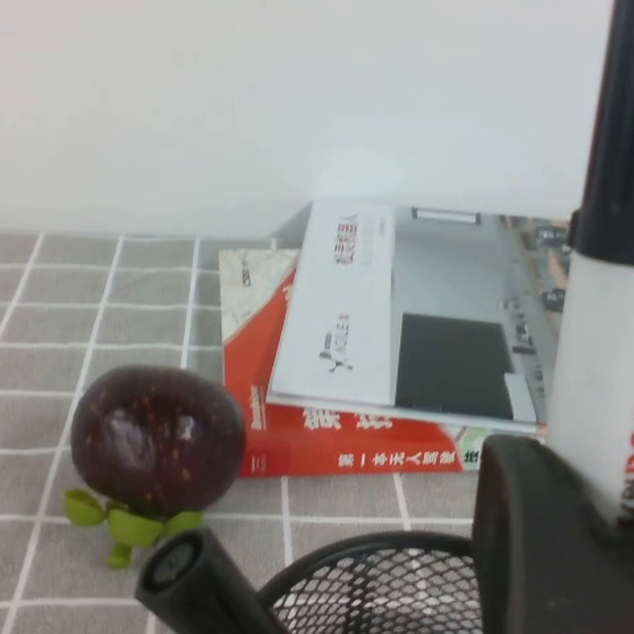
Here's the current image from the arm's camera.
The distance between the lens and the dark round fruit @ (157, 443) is 0.294 m.
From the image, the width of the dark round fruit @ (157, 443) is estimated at 0.062 m.
